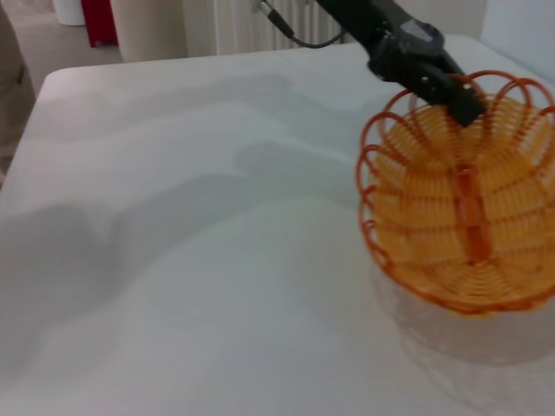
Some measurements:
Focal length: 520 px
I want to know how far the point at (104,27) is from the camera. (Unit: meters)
It's roughly 2.412 meters from the lens.
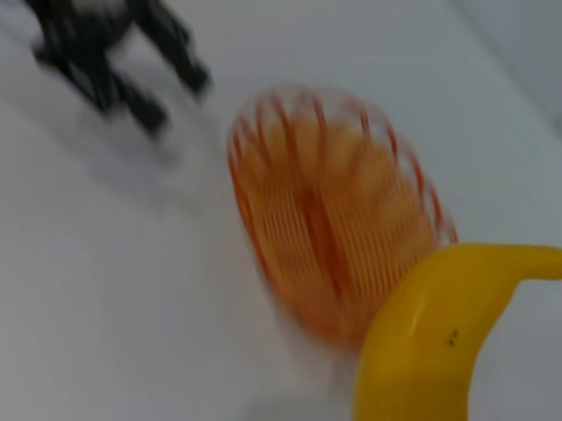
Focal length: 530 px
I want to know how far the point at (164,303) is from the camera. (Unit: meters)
It's roughly 0.311 meters from the lens.
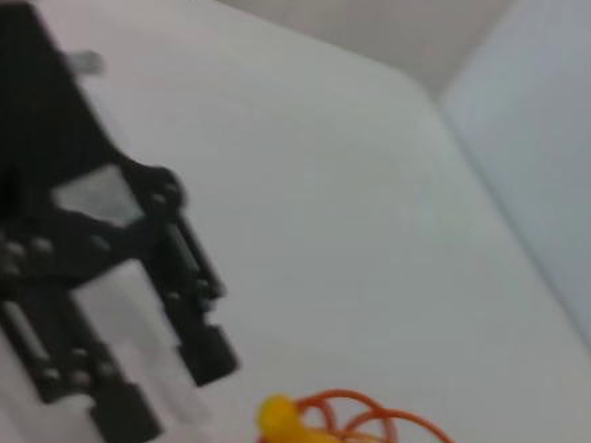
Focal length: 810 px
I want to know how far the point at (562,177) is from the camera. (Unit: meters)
It's roughly 0.578 meters from the lens.
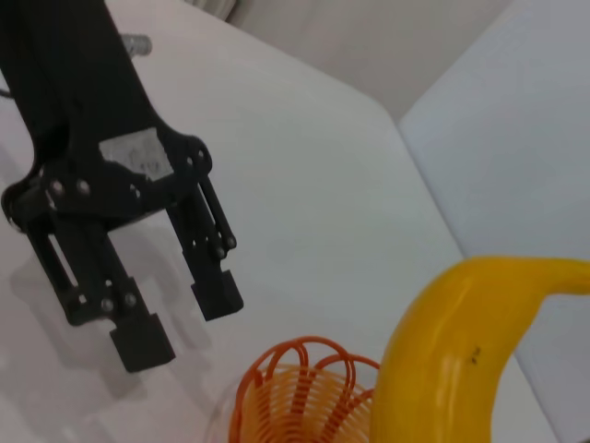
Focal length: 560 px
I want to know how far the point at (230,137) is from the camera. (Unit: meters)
It's roughly 0.411 meters from the lens.
